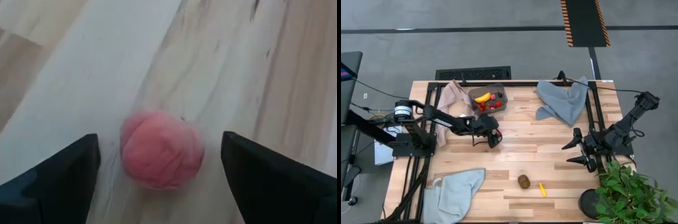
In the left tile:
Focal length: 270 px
Prompt: Could you estimate how far the small pink round berry near (160, 149) is from the camera, in centimetres? Format: JSON
Response: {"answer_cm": 9.2}

